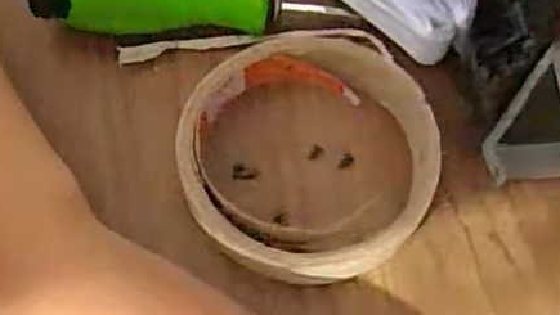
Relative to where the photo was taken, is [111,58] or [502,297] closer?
[502,297]

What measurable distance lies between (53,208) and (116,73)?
0.250ft

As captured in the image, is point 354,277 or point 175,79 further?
point 175,79

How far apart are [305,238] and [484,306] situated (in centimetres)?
6.3

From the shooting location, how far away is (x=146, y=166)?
0.275 meters

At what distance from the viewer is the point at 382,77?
0.285 meters

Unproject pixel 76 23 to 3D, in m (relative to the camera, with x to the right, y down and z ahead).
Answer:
(-0.081, -0.053, 0.293)

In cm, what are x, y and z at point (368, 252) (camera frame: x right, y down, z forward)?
(2.7, 3.0, 26.0)

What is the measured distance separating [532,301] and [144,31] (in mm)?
168

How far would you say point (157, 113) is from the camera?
0.290m

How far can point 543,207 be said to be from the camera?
0.286m

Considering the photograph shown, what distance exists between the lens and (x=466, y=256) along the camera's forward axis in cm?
27.9

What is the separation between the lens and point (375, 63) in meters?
0.284

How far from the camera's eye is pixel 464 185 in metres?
0.286

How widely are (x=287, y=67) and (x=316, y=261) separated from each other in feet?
0.258

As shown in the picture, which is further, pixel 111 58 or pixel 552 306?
pixel 111 58

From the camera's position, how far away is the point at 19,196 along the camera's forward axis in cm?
24.6

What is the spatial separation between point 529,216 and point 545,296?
27 mm

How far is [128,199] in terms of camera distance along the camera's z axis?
0.271 metres

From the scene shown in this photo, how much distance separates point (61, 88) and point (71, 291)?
0.106 metres

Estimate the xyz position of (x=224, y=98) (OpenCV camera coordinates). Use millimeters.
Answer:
(-21, -22, 288)
